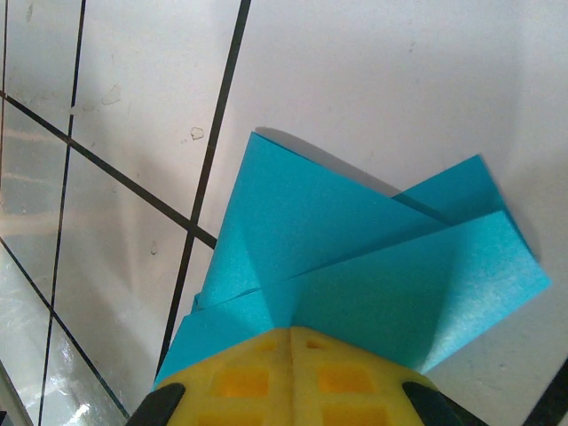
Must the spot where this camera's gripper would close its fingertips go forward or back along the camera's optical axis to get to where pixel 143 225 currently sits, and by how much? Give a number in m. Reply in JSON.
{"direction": "forward", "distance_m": 0.042}

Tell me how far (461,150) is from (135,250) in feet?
0.400

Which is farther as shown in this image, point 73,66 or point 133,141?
point 73,66

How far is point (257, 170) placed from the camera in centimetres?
9.3

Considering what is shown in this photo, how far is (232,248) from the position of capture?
99mm

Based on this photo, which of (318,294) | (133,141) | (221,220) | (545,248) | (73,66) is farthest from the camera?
(73,66)

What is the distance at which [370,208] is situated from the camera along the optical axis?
0.075m

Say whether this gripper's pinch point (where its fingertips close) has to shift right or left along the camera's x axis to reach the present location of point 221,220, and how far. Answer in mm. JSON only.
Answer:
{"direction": "left", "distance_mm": 21}

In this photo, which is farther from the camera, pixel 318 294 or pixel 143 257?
pixel 143 257

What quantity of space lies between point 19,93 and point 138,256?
0.484ft

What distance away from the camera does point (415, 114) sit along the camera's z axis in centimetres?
7.1

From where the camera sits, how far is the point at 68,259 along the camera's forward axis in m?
0.180

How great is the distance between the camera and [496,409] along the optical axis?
6.6cm

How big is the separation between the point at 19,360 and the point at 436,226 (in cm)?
29.2

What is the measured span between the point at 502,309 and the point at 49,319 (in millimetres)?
230

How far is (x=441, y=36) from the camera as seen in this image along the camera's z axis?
0.221ft

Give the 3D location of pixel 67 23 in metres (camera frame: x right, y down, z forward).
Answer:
(-0.101, -0.090, 0.161)

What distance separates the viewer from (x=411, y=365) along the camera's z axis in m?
0.071

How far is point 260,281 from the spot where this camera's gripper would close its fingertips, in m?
0.019

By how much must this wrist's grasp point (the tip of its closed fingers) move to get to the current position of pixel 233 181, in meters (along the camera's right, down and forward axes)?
(-0.017, -0.045, 0.011)

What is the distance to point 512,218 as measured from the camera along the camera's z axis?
0.205 ft

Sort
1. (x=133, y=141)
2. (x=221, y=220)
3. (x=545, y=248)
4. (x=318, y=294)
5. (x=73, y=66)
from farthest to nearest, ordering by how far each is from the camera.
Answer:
(x=73, y=66) → (x=133, y=141) → (x=221, y=220) → (x=318, y=294) → (x=545, y=248)

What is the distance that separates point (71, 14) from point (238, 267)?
14.8 centimetres

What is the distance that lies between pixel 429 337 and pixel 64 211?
0.595ft

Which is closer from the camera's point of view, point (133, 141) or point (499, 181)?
point (499, 181)

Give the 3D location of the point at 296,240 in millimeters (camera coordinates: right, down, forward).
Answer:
(3, 6, 86)

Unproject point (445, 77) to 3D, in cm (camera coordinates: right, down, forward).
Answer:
(3.1, -2.7, 6.7)
